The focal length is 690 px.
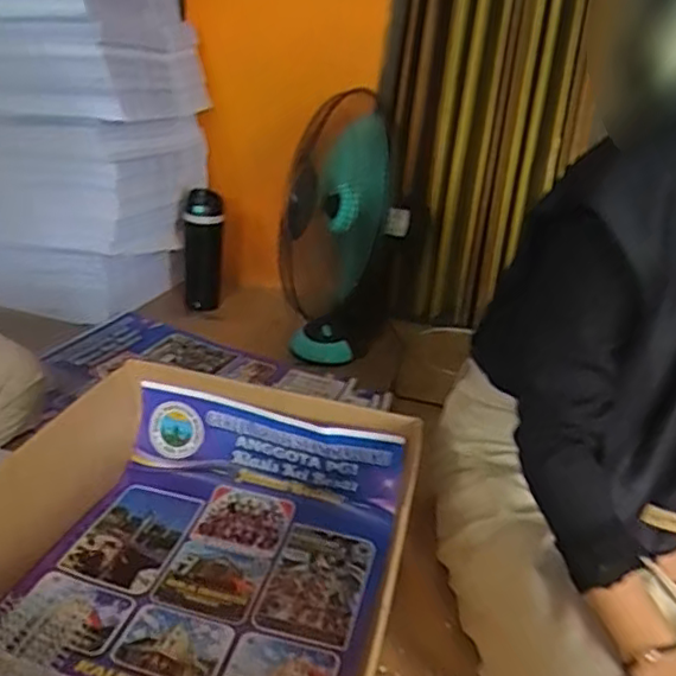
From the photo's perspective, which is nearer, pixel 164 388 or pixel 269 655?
pixel 269 655

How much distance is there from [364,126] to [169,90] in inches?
14.77

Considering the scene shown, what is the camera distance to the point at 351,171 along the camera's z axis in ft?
3.830

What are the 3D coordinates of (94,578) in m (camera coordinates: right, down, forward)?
(-0.239, 0.236, 0.678)

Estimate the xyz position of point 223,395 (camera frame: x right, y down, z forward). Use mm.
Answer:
(-133, 67, 805)

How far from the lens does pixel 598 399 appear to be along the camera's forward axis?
23.29 inches

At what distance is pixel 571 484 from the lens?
58.6 cm

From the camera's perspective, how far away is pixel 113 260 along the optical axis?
1.284 meters

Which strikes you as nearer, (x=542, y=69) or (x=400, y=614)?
(x=400, y=614)

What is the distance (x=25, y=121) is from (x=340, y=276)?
1.958ft

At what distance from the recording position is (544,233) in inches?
24.94

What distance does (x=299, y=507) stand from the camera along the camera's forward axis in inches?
31.18

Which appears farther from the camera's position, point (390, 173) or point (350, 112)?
point (350, 112)

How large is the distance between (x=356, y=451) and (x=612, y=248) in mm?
358

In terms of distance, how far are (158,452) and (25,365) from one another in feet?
0.768

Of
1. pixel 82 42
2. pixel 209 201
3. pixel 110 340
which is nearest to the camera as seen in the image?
pixel 82 42

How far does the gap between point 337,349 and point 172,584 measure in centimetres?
62.0

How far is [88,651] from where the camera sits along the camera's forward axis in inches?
23.56

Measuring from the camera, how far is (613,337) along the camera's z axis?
0.571m

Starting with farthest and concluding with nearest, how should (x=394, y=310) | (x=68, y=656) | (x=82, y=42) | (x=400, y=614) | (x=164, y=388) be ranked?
1. (x=394, y=310)
2. (x=82, y=42)
3. (x=164, y=388)
4. (x=400, y=614)
5. (x=68, y=656)

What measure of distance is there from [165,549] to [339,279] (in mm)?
688

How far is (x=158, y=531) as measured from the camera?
74.4cm

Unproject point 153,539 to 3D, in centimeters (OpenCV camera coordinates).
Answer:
(-19.6, 21.3, 73.3)
